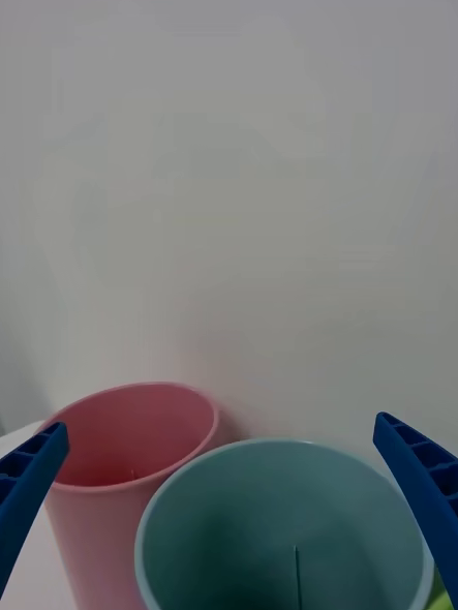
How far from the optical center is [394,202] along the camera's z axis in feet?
0.798

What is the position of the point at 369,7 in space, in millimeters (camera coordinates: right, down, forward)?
(77, -163, 226)

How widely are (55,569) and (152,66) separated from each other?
55.9 centimetres

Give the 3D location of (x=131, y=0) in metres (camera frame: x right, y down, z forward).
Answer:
(-0.085, -0.265, 0.353)

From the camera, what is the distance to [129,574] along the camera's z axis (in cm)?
31.7

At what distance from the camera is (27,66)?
20.08 inches

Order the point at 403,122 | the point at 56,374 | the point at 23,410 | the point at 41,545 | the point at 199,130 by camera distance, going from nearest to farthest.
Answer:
the point at 403,122 < the point at 199,130 < the point at 41,545 < the point at 56,374 < the point at 23,410

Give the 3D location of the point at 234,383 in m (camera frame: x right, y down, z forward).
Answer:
(0.005, 0.075, 0.392)

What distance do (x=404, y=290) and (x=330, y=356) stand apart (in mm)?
78

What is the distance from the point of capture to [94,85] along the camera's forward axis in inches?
16.70

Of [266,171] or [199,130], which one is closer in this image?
[266,171]

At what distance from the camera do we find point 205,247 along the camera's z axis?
0.369 metres

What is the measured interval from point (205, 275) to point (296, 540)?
0.760ft

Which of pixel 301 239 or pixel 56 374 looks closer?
pixel 301 239

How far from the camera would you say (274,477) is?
0.311 metres

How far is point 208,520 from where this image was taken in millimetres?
292

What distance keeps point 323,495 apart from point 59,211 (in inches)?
18.91

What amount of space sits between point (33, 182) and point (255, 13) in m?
0.434

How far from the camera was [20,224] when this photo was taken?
0.662 meters

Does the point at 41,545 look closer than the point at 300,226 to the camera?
No

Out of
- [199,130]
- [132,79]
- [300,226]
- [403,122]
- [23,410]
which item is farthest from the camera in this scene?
[23,410]

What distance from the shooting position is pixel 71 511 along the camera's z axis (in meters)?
0.301

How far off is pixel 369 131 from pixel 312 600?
1.089 feet
